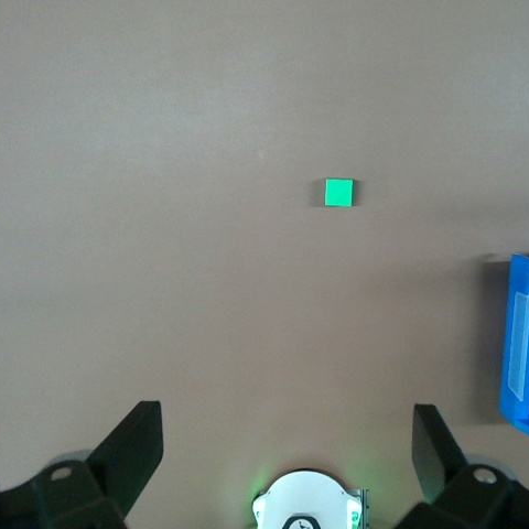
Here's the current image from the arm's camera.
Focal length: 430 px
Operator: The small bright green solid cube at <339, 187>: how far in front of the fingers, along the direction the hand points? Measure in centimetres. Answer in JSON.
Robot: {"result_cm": 41.8}
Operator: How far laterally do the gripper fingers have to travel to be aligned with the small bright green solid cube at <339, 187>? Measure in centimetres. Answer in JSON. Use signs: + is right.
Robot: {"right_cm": 4.3}
